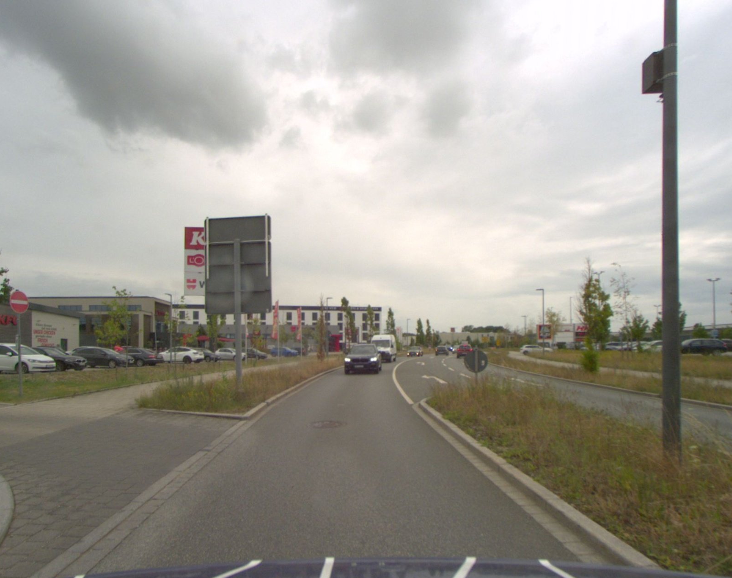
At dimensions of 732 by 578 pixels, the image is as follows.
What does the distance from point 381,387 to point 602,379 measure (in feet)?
29.1

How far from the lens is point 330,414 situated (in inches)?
378

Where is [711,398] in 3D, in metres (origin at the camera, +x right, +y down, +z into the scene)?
(8.90, 2.91, 11.36)

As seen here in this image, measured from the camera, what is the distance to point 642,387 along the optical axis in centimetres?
1589

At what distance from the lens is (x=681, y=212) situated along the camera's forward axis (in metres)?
4.45

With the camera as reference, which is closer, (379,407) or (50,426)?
(50,426)

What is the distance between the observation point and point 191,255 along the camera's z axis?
62739mm

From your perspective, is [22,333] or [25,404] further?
[22,333]

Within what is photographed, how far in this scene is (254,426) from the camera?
834cm

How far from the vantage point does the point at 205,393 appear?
10738 mm

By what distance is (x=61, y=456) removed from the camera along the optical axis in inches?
220

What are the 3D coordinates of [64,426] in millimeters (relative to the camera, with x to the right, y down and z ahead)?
(-6127, 2748, 7658)

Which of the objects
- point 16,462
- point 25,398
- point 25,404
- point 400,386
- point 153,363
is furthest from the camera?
point 153,363

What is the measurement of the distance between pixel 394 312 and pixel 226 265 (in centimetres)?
4864

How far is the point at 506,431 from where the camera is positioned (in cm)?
699

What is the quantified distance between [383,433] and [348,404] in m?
3.84

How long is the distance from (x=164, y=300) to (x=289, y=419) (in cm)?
6937

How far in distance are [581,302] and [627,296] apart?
40.8 ft

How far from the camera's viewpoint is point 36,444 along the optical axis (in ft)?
20.2

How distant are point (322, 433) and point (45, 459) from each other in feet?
14.5

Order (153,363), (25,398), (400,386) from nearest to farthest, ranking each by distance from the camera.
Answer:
(25,398) → (400,386) → (153,363)

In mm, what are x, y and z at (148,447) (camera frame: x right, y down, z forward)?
(-3634, 2610, 6345)

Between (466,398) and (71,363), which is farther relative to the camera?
(71,363)
